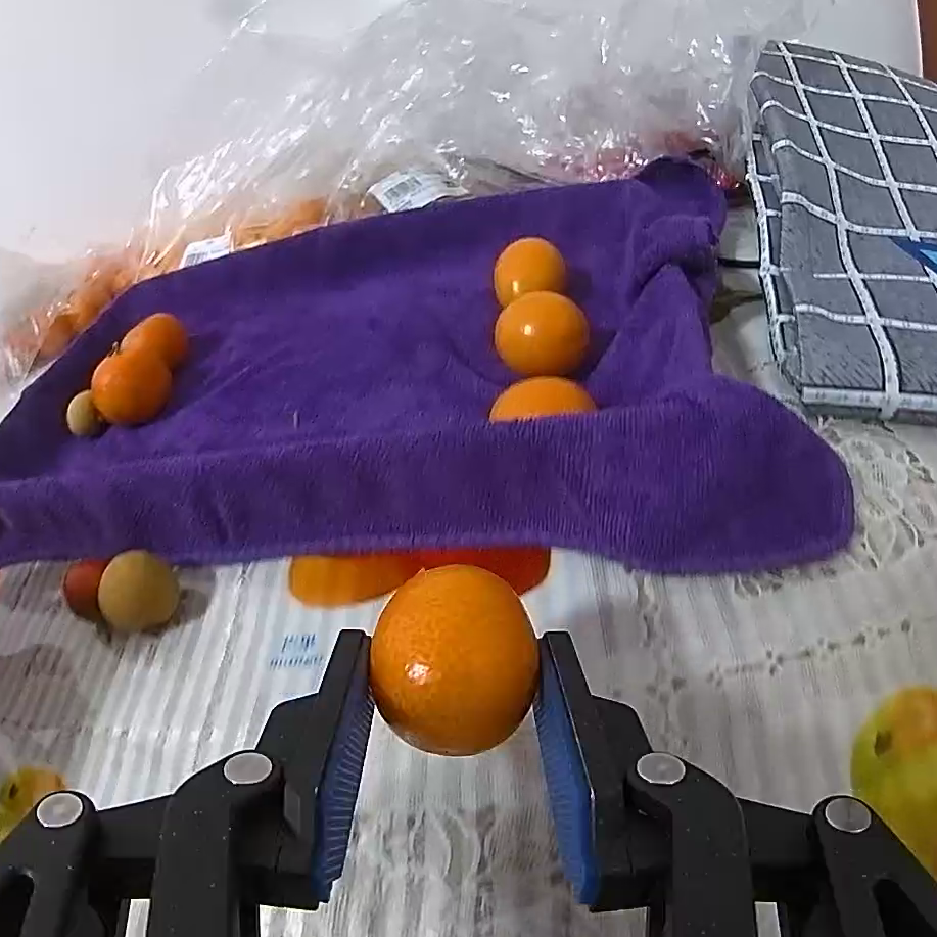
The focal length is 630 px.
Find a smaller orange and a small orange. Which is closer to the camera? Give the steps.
Smaller orange: at (546, 395), depth ≈ 18.1 cm
Small orange: at (455, 649), depth ≈ 10.5 cm
Compare the depths: 10.5 < 18.1
Answer: small orange
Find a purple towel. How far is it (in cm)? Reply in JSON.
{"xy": [399, 317], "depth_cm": 29.4}
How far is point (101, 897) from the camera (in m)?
0.06
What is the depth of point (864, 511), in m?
0.15
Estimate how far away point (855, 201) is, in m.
0.24
